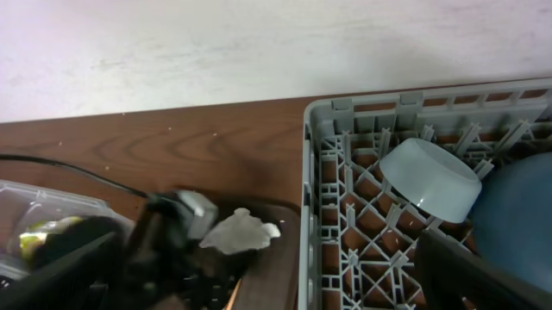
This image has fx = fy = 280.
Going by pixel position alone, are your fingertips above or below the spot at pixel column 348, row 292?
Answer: above
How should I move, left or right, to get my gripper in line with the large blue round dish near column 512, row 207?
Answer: right
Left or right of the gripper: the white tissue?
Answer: left
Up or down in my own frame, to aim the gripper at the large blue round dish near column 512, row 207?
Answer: down
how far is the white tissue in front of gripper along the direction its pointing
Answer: 26.7 cm
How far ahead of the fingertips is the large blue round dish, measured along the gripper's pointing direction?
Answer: 17.6 cm
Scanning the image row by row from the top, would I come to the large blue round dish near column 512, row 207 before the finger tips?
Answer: yes
